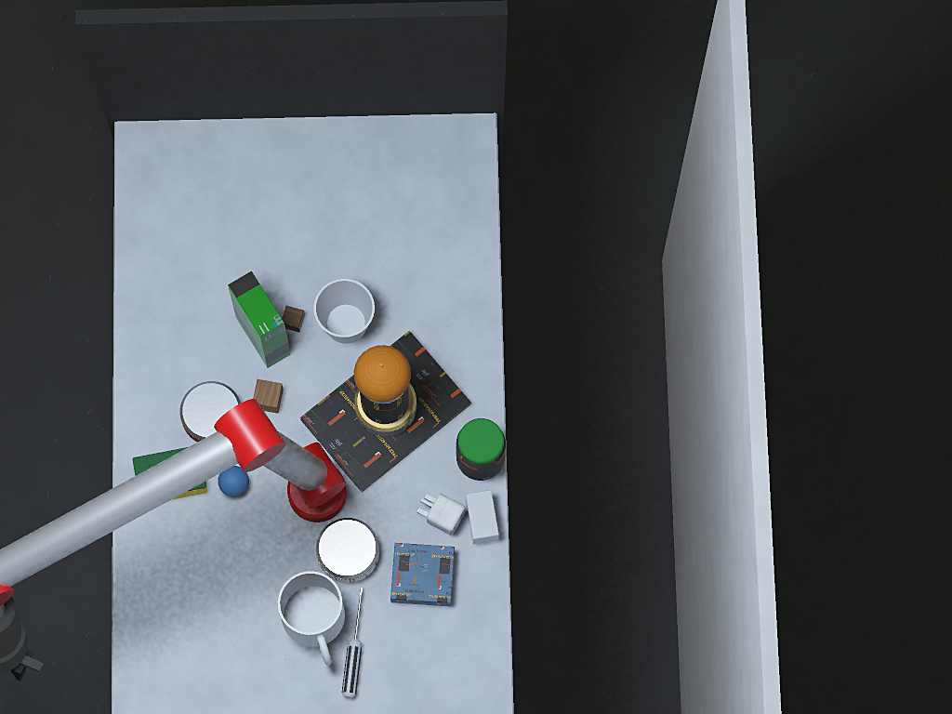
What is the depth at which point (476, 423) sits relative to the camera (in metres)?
4.201

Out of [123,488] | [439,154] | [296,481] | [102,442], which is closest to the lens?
[123,488]

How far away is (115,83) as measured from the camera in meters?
4.270

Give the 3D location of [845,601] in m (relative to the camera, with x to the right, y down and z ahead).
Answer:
(0.600, 0.396, 5.066)

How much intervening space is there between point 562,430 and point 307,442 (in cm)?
91.8

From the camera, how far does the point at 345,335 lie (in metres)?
4.259

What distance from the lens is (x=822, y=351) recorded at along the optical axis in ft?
16.978

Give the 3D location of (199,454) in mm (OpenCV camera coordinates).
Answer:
(-334, 117, 3772)

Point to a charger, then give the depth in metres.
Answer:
[442, 512], 4.235 metres

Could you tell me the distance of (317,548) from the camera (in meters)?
4.228

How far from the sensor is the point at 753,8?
5333mm

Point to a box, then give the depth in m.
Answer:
[259,319], 4.175 m

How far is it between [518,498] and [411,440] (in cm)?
84.3

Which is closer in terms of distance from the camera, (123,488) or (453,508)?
(123,488)

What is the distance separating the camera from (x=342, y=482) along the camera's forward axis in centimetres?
415.2

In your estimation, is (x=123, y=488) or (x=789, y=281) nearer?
(x=123, y=488)

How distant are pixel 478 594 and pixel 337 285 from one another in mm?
466

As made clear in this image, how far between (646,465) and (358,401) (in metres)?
0.971

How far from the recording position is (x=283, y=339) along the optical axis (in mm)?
4244
